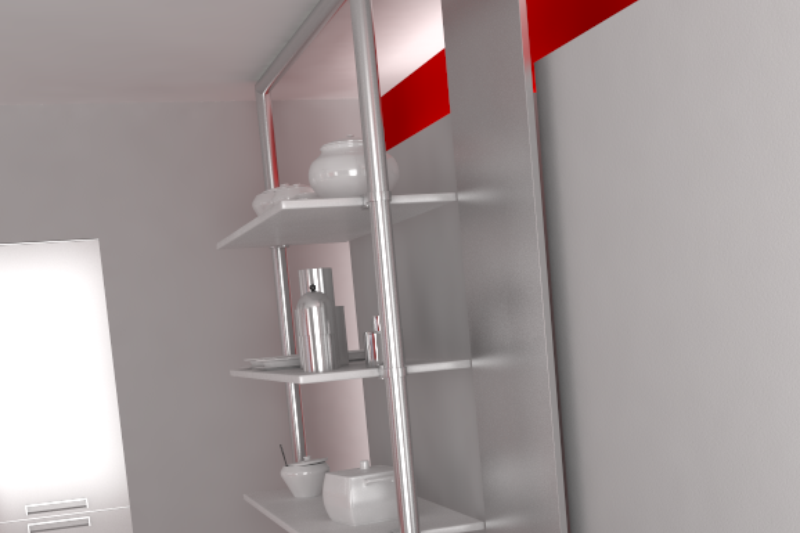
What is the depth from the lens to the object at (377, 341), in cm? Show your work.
Edge pixels: (376, 315), (375, 366)
Actual span across the view ≈ 15.9 cm
Apparent span = √((376 - 375)² + (366 - 315)²) = 51 px
Focal length ≈ 1230 px
Distance from the camera = focal length × actual span / apparent span = 1230 × 15.9 / 51 = 383.5 cm
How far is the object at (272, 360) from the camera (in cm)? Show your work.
Edge pixels: (247, 364), (299, 360)
Actual span across the view ≈ 20.8 cm
Apparent span = √((299 - 247)² + (364 - 360)²) = 52 px
Distance from the camera = focal length × actual span / apparent span = 1230 × 20.8 / 52 = 492.0 cm
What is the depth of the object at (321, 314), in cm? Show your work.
Edge pixels: (309, 268), (324, 371)
Actual span across the view ≈ 34.4 cm
Apparent span = √((324 - 309)² + (371 - 268)²) = 104 px
Distance from the camera = focal length × actual span / apparent span = 1230 × 34.4 / 104 = 406.8 cm
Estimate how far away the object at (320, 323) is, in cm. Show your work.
Edge pixels: (311, 283), (320, 373)
Actual span across the view ≈ 28.5 cm
Apparent span = √((320 - 311)² + (373 - 283)²) = 90 px
Distance from the camera = focal length × actual span / apparent span = 1230 × 28.5 / 90 = 389.5 cm
